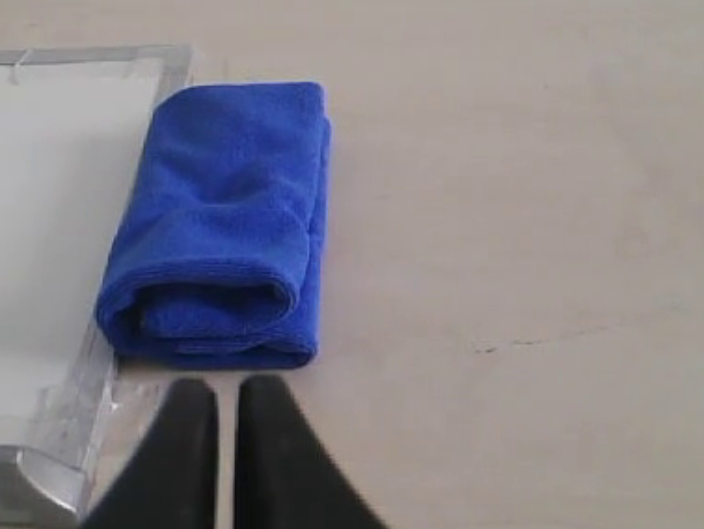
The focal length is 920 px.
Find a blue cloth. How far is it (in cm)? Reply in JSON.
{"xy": [211, 282], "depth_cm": 32.9}
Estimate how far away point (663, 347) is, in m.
0.33
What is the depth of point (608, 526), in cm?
27.9
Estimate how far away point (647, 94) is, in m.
0.46
